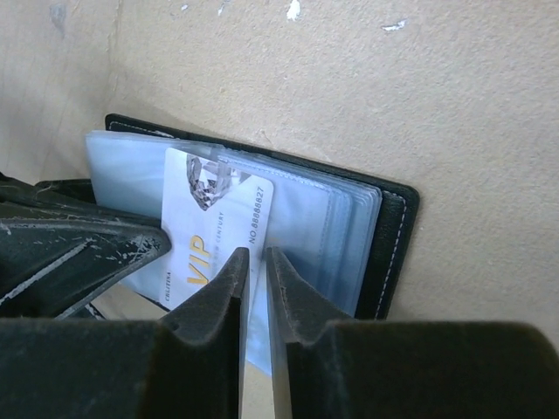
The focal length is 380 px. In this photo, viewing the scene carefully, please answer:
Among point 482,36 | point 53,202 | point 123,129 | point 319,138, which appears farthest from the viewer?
point 123,129

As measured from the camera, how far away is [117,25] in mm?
182

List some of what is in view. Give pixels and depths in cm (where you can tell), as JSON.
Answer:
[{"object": "clear sleeves", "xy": [313, 227]}, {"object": "white VIP card", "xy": [210, 219], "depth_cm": 16.5}]

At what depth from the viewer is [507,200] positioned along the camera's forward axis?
0.372 feet

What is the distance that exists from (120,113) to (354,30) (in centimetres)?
13.1

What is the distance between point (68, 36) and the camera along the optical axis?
20.4cm

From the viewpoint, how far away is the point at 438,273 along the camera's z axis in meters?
0.130

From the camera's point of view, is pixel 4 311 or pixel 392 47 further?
pixel 4 311

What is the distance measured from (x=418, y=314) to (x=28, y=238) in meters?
0.159

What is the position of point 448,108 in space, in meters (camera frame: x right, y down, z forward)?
(0.050, -0.030, 0.115)

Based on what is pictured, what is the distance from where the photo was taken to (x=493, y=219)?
0.117 meters

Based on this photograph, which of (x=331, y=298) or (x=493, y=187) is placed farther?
(x=331, y=298)

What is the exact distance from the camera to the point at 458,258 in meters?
0.125

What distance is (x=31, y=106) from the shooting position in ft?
0.804

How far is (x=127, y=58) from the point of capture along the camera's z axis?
7.23 inches

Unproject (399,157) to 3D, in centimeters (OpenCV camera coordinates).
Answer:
(3.9, -1.7, 12.7)

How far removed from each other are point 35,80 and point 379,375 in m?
0.279

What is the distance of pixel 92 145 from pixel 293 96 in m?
0.105
